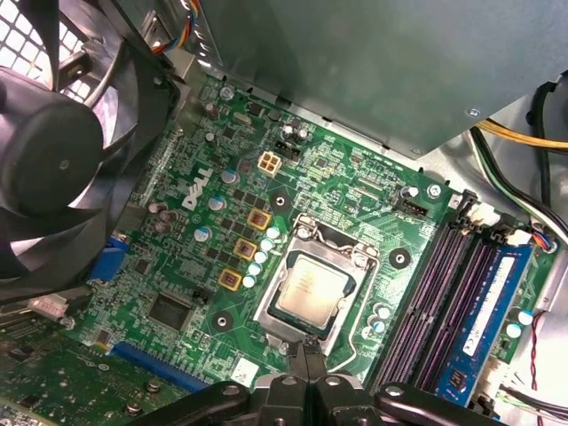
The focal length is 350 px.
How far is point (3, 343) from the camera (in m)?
0.151
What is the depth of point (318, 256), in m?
0.196
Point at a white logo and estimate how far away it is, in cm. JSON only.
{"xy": [200, 182], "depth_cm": 20.3}
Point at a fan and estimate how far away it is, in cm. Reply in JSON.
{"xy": [69, 170], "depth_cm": 10.9}
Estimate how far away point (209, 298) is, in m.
0.199
